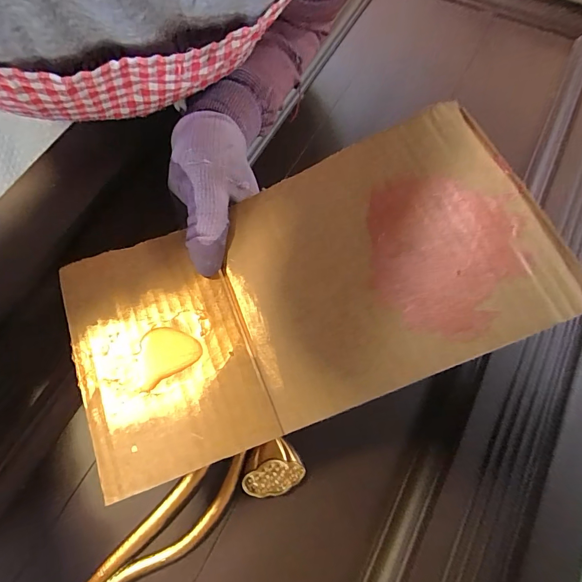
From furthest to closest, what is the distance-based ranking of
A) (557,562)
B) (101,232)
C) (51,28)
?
(101,232) > (557,562) > (51,28)

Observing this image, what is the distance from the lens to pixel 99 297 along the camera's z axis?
0.241 meters

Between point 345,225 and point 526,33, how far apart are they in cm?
45.2

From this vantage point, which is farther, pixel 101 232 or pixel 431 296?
pixel 101 232

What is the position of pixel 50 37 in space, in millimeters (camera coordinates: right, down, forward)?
(-131, -136, 195)

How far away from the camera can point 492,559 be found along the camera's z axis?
0.250 meters

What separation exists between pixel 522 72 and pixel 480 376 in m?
0.429

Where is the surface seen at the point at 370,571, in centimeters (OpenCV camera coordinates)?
(5.5, 19.8, 25.7)

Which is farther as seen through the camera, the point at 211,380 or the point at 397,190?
the point at 397,190

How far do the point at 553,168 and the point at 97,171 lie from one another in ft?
1.458

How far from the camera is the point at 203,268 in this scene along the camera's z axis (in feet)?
0.790

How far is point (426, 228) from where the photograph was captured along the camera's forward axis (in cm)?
23.6

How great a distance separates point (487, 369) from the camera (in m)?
0.305

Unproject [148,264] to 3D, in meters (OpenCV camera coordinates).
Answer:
(-0.100, -0.018, 0.252)

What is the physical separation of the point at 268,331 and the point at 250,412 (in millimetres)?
51

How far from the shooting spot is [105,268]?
0.819 feet

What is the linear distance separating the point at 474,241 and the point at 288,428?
0.155 metres

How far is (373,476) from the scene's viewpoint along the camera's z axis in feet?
0.936

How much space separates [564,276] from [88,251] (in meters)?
0.351

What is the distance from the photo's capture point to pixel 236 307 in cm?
24.1

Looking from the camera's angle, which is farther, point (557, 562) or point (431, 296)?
point (557, 562)

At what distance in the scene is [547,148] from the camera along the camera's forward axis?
0.422 meters

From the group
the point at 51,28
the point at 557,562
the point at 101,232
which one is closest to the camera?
the point at 51,28
